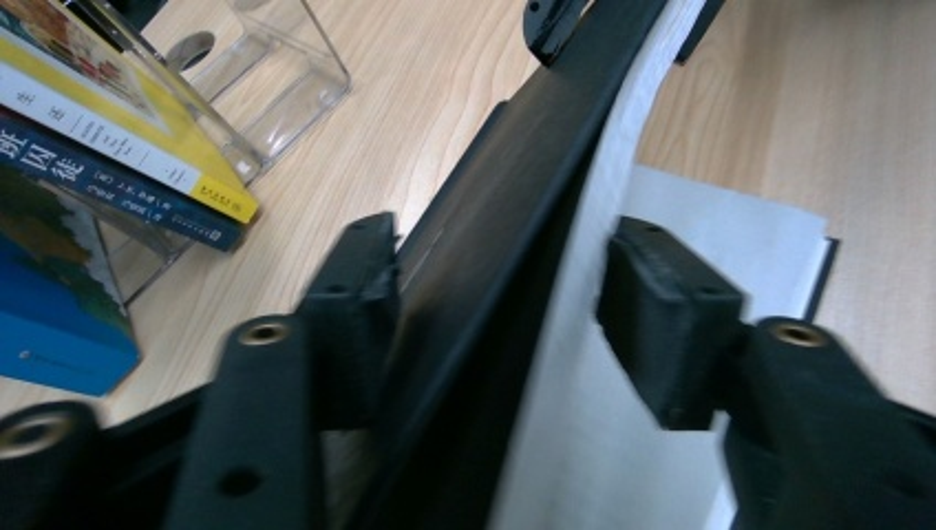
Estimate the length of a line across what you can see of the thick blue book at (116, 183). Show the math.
Real size ≈ 1.9 cm
Edge pixels: (107, 203), (125, 165)
Size in pixels = √((125 − 107)² + (203 − 165)²) = 42 px
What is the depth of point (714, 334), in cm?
7.4
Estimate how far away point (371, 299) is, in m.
0.079
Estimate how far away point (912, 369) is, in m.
0.167
